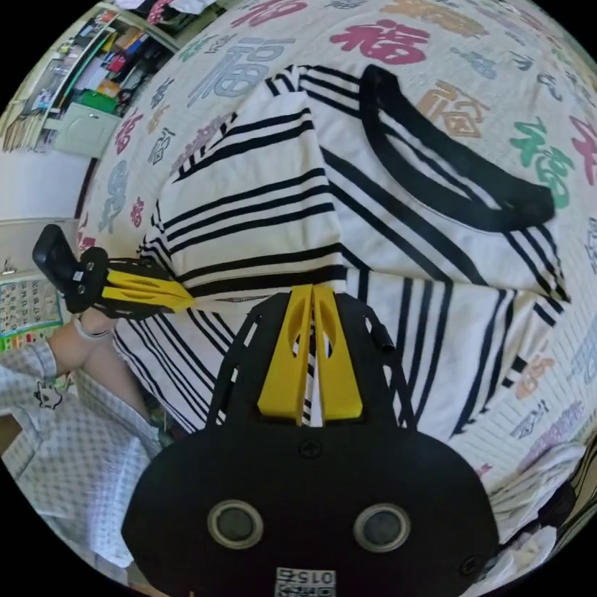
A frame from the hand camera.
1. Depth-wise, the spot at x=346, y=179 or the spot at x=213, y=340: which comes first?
the spot at x=346, y=179
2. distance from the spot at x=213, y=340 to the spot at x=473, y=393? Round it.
about 11in
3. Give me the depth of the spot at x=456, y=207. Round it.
about 4in
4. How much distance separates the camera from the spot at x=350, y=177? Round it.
about 6in
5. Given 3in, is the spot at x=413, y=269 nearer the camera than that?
no
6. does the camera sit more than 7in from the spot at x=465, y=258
no
